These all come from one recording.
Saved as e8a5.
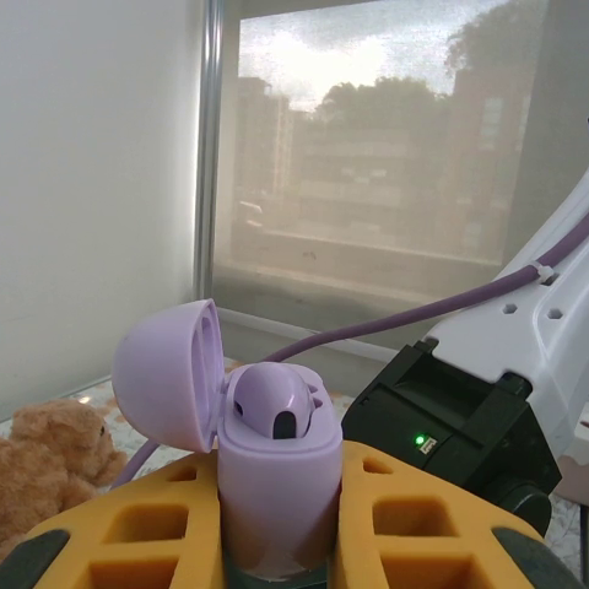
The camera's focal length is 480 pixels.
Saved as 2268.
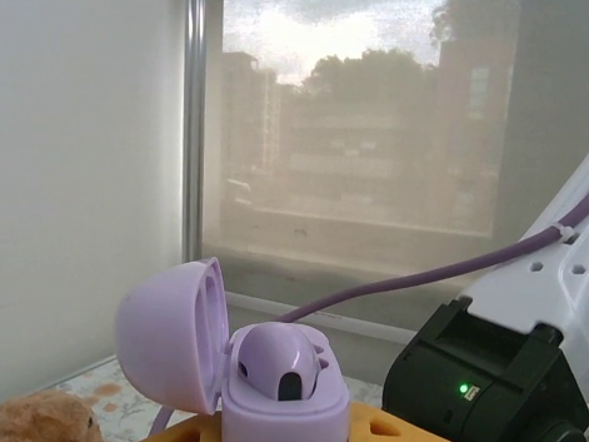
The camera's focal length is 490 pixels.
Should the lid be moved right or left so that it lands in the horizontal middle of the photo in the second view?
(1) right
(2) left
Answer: (1) right
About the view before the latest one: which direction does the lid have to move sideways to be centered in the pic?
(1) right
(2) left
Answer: (1) right
